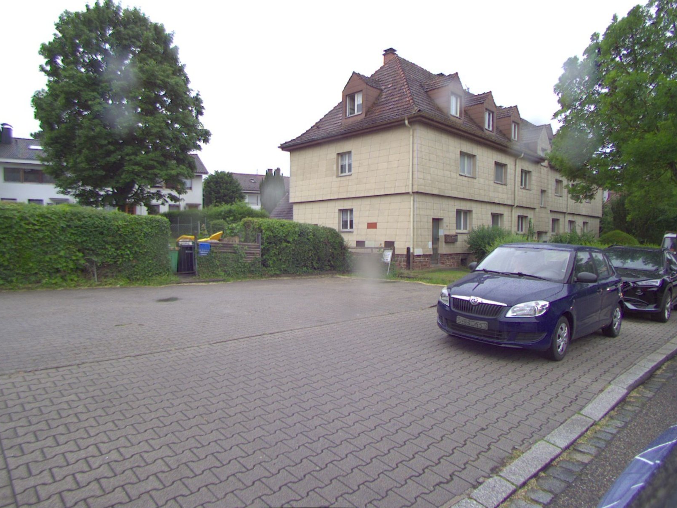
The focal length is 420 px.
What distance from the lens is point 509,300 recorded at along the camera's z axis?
210 inches

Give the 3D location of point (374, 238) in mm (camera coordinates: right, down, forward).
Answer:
(1627, -686, 19238)

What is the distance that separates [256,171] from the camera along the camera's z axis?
2486 inches

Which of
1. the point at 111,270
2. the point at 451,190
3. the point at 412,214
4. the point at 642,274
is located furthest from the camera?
the point at 451,190

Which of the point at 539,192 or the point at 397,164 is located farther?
the point at 539,192

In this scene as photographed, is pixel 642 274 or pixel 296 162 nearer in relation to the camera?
pixel 642 274

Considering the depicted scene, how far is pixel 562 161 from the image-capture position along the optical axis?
52.2 feet

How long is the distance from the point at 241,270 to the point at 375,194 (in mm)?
7476

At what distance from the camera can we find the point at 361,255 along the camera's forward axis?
19819 millimetres

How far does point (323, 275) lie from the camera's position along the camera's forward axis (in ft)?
55.7

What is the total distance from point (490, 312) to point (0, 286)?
1084 cm

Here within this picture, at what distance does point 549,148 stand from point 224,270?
12.9 m

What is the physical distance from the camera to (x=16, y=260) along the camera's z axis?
992 centimetres

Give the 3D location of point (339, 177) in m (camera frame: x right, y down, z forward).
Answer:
(0.01, -3.60, 20.43)

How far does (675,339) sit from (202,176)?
42010 millimetres

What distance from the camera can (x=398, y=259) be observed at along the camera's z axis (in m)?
18.4

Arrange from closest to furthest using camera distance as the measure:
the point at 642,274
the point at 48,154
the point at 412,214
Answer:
the point at 642,274 → the point at 412,214 → the point at 48,154

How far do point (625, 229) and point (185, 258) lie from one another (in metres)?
30.3

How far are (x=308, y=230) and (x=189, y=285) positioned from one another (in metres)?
6.17

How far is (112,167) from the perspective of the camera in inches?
1124

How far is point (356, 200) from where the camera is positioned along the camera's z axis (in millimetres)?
19904

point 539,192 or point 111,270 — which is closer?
point 111,270

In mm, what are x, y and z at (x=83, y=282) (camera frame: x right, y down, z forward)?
(-6872, 745, 10924)
